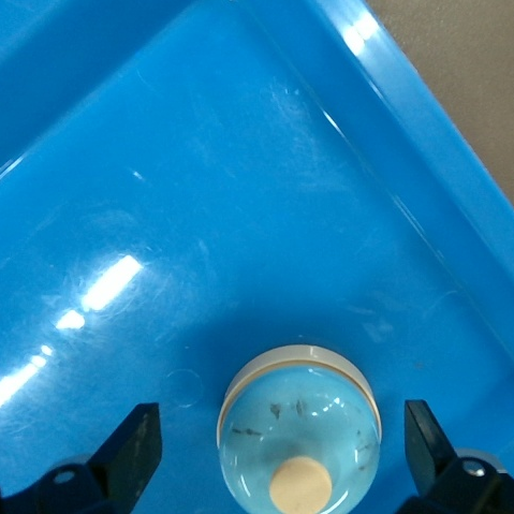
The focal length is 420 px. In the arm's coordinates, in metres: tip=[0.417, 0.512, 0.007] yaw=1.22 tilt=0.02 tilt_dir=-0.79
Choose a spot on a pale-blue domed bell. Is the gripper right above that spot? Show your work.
Pale-blue domed bell: at (298, 431)
Going straight down, the gripper lands at: (282, 409)
Error right in the image ≈ 0.007 m
Error up in the image ≈ 0.006 m, after correcting for the viewing angle (in raw pixels, the point is below the landing spot)
Image right, in the arm's axes = (cos(yaw), sin(yaw)) = (cos(1.22), sin(1.22)) = (0.344, 0.939)
Image up, in the arm's axes = (-sin(yaw), cos(yaw)) = (-0.939, 0.344)
Move = error right × image right + error up × image up = 0.007 × (0.344, 0.939) + 0.006 × (-0.939, 0.344) = (-0.003, 0.009) m
Goal = tip + move = (0.417, 0.512) + (-0.003, 0.009) = (0.414, 0.521) m
Distance to move = √((-0.003)² + 0.009²) = 0.009 m
Lined up (within 0.02 m)? 0.009 < 0.02, so yes
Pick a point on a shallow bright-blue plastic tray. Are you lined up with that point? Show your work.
Shallow bright-blue plastic tray: at (479, 224)
Going straight down, the gripper lands at: (282, 409)
Error right in the image ≈ 0.066 m
Error up in the image ≈ 0.072 m
Image right, in the arm's axes = (cos(yaw), sin(yaw)) = (cos(1.22), sin(1.22)) = (0.344, 0.939)
Image up, in the arm's axes = (-sin(yaw), cos(yaw)) = (-0.939, 0.344)
Move = error right × image right + error up × image up = 0.066 × (0.344, 0.939) + 0.072 × (-0.939, 0.344) = (-0.045, 0.087) m
Goal = tip + move = (0.417, 0.512) + (-0.045, 0.087) = (0.372, 0.599) m
Distance to move = √((-0.045)² + 0.087²) = 0.098 m
Lined up (within 0.02 m)? 0.098 ≥ 0.02, so no
